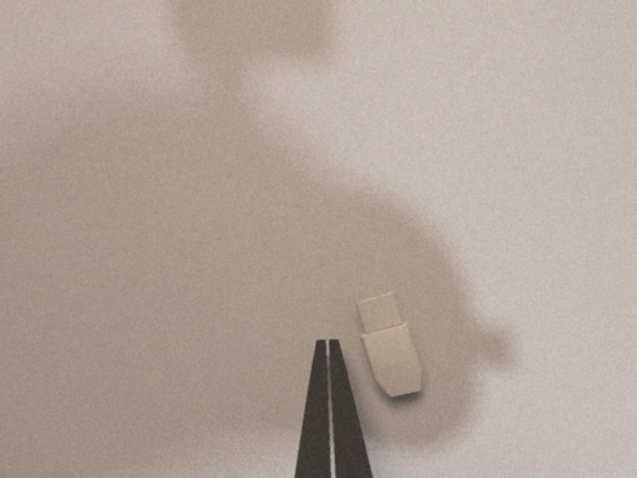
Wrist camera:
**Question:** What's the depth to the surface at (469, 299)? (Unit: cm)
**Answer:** 11.3 cm

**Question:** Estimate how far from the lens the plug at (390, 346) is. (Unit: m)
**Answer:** 0.112 m

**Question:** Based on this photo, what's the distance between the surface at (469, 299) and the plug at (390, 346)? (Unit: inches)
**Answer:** 1.1 in

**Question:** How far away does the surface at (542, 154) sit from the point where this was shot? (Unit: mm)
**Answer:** 107 mm

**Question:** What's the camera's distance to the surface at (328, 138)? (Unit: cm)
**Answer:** 13.0 cm

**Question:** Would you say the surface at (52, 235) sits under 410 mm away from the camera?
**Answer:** Yes

